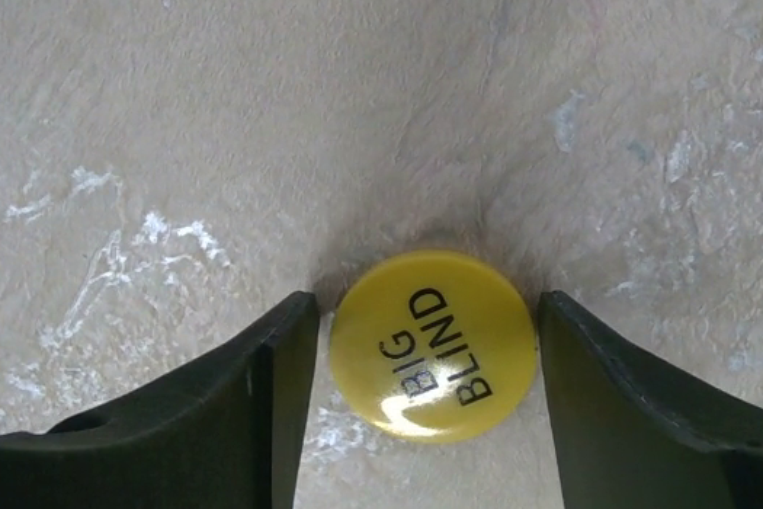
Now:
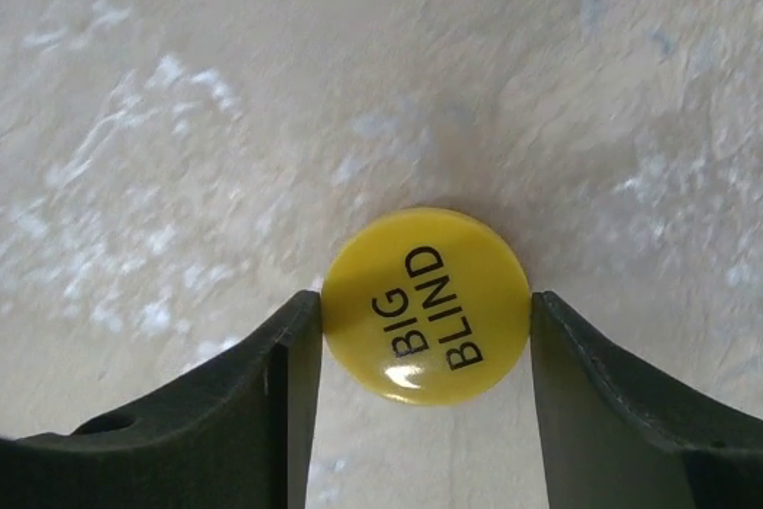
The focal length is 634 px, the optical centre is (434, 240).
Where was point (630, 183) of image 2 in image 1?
[623, 286]
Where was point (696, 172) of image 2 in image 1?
[687, 268]
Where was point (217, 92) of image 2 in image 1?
[205, 242]
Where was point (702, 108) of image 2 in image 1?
[685, 208]
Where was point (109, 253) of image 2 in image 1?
hidden
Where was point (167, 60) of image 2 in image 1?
[152, 217]
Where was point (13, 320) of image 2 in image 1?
hidden
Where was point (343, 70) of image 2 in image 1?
[328, 209]
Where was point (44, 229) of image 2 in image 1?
[43, 388]
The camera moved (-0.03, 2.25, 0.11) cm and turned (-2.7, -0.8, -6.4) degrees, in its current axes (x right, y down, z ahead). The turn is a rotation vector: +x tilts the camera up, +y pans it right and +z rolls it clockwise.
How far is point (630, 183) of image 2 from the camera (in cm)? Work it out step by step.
In image 1: (623, 286)
Lens distortion: small
Without the rotation = (623, 286) rotated by (2.7, 0.8, 6.4) degrees = (627, 278)
Parallax in y = 278 - 183 = 95 px
Pixels from centre = 278 - 240 = 38 px
Depth = (focal length × move down - pixels from centre × move ahead) / parallax = (634 × 2.25 - 38 × 0.11) / 95 = (1426.5 - 4.18) / 95 = 1422.32 / 95 = 15.0 cm
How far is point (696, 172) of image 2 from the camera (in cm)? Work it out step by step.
In image 1: (687, 268)
Lens distortion: small
Without the rotation = (687, 268) rotated by (2.7, 0.8, 6.4) degrees = (694, 267)
Parallax in y = 267 - 172 = 95 px
Pixels from centre = 267 - 240 = 27 px
Depth = (focal length × move down - pixels from centre × move ahead) / parallax = (634 × 2.25 - 27 × 0.11) / 95 = (1426.5 - 2.97) / 95 = 1423.53 / 95 = 15.0 cm
